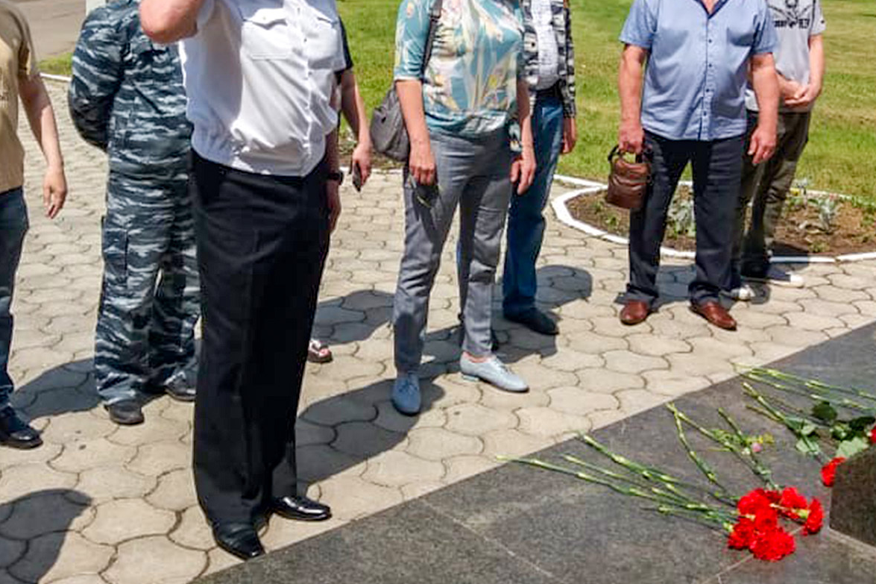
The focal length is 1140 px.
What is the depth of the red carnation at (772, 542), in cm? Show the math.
Endpoints: (750, 545), (795, 545)
Actual span ≈ 12.4 cm
Apparent span = 795 - 750 = 45 px
Depth = focal length · actual span / apparent span = 1140 · 12.4 / 45 = 314.1 cm
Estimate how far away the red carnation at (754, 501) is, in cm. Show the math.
Endpoints: (736, 506), (777, 494)
Actual span ≈ 12.0 cm
Apparent span = √((777 - 736)² + (506 - 494)²) = 43 px
Depth = focal length · actual span / apparent span = 1140 · 12.0 / 43 = 318.1 cm
